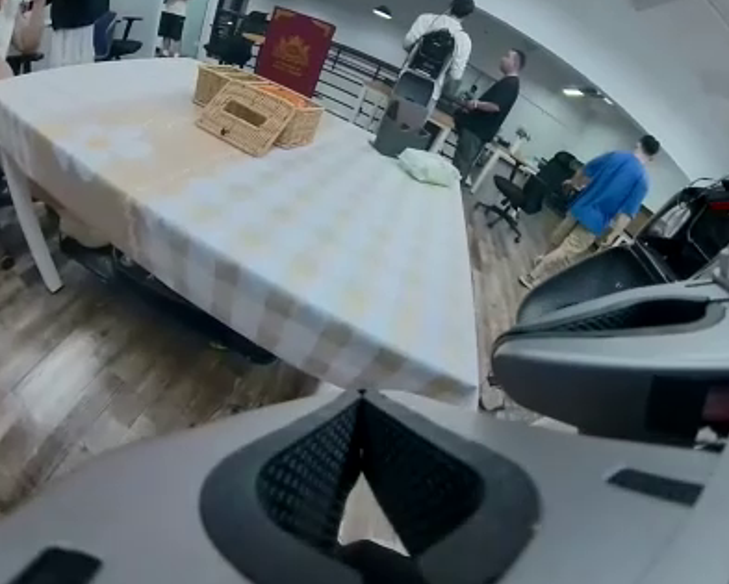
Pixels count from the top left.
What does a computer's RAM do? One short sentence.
RAM temporarily holds the data and programs a computer is currently using.

which is nearer, the holder near column 247, row 115 or pixel column 485, row 188
holder near column 247, row 115

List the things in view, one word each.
table, tablecloth, basket, packet, people, backpack, chairs, gripper, floor

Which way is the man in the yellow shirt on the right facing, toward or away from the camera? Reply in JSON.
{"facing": "away", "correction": "The man on the right is wearing a blue shirt, not a yellow one."}

Nearer to camera: pixel column 429, row 43, or pixel column 284, row 78?
pixel column 284, row 78

How far does the camera sit from pixel column 407, row 6? [centimetres] Roughly is fine. Leave out the unit.
305

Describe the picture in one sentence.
A robot gripper is next to a cloth-covered table holding a wicker basket, a dark red item with a gold emblem and a pale green packet, with several people and office chairs in the room behind.

How much further away from here is pixel column 140, row 312 than pixel column 475, row 345? [centimetres] Roughly is fine. Leave out the unit.
54

